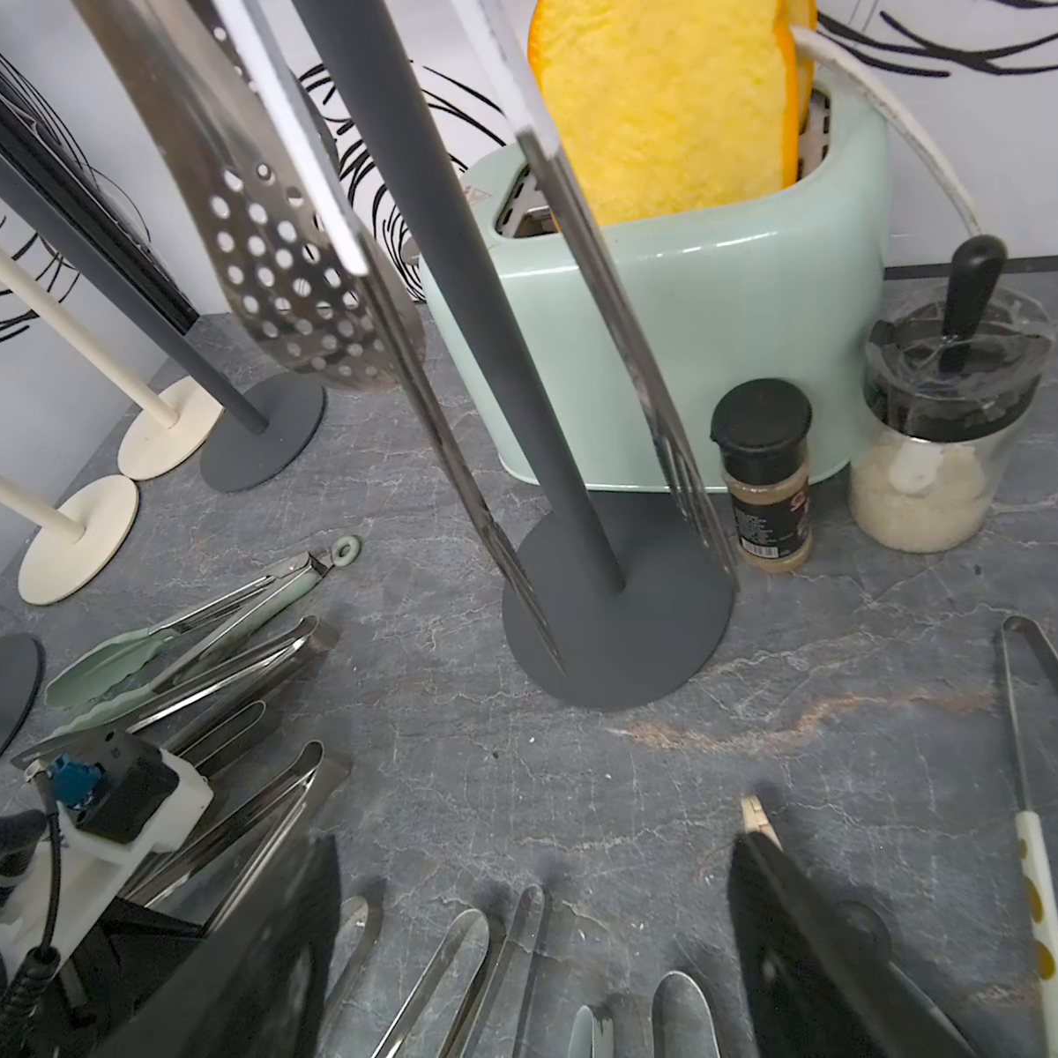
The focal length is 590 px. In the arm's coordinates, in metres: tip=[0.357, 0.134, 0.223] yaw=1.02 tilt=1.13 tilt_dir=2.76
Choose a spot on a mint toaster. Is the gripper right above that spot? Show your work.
Mint toaster: at (709, 319)
Going straight down, the gripper lands at: (697, 949)
Gap right in the picture: about 0.054 m
Gap up in the picture: about 0.207 m
Picture right, in the arm's axes = (cos(yaw), sin(yaw)) = (cos(1.02), sin(1.02)) = (0.523, 0.852)
Picture up, in the arm's axes = (-sin(yaw), cos(yaw)) = (-0.852, 0.523)
Move = gap right * picture right + gap up * picture up = 0.054 * (0.523, 0.852) + 0.207 * (-0.852, 0.523) = (-0.148, 0.154) m
Target = tip + move = (0.357, 0.134) + (-0.148, 0.154) = (0.209, 0.288) m
Length of the move = sqrt((-0.148)^2 + 0.154^2) = 0.214 m
Lined up (within 0.02 m)? 0.214 >= 0.02, so no
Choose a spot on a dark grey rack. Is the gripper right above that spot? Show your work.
Dark grey rack: at (656, 641)
Going straight down, the gripper lands at: (697, 949)
Gap right in the picture: about -0.001 m
Gap up in the picture: about 0.134 m
Picture right, in the arm's axes = (cos(yaw), sin(yaw)) = (cos(1.02), sin(1.02)) = (0.523, 0.852)
Picture up, in the arm's axes = (-sin(yaw), cos(yaw)) = (-0.852, 0.523)
Move = gap right * picture right + gap up * picture up = -0.001 * (0.523, 0.852) + 0.134 * (-0.852, 0.523) = (-0.115, 0.069) m
Target = tip + move = (0.357, 0.134) + (-0.115, 0.069) = (0.242, 0.203) m
Length of the move = sqrt((-0.115)^2 + 0.069^2) = 0.134 m
Lined up (within 0.02 m)? 0.134 >= 0.02, so no
